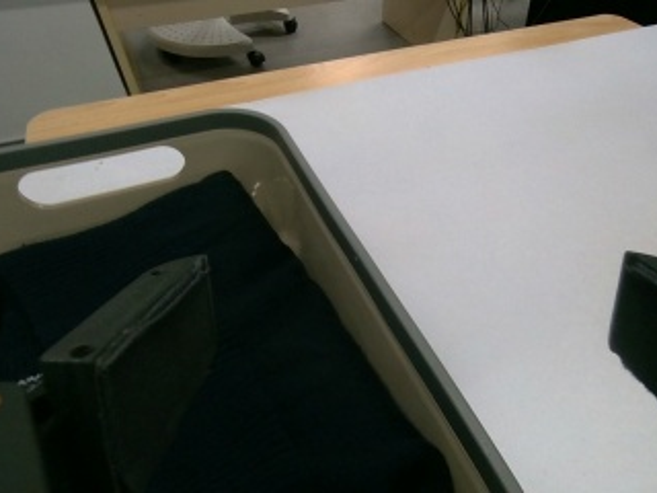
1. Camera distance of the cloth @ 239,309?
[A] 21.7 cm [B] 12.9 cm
A
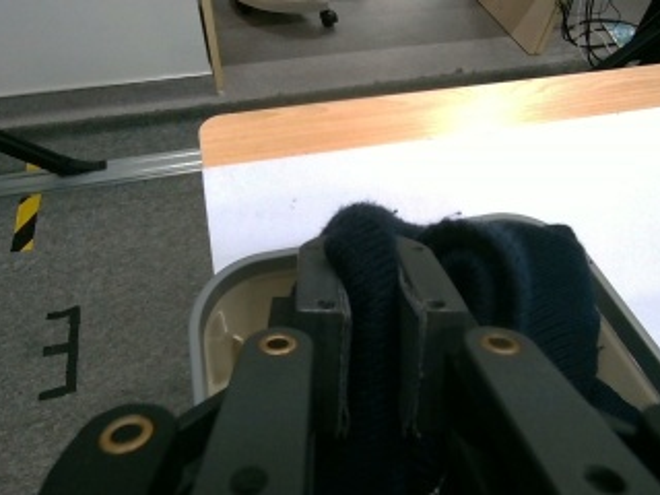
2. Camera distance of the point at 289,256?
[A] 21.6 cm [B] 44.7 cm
A
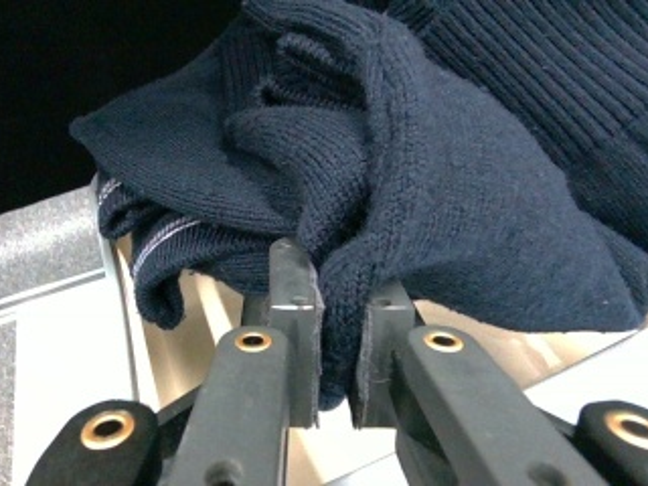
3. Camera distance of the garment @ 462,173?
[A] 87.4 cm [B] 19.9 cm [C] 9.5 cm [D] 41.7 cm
C
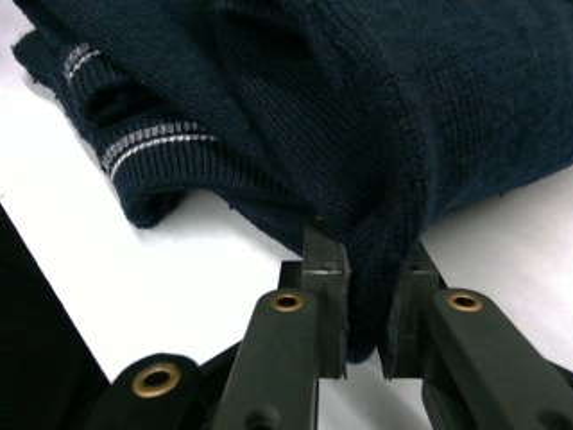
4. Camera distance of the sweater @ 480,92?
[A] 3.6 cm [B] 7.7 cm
B
